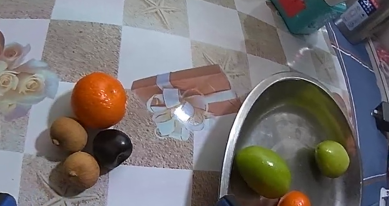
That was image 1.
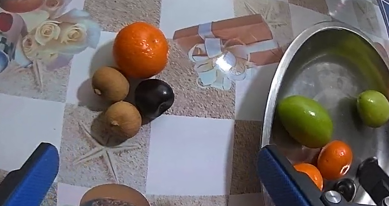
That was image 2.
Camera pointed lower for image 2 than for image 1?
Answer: yes
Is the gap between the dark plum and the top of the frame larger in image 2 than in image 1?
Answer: no
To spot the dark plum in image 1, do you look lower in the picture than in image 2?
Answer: yes
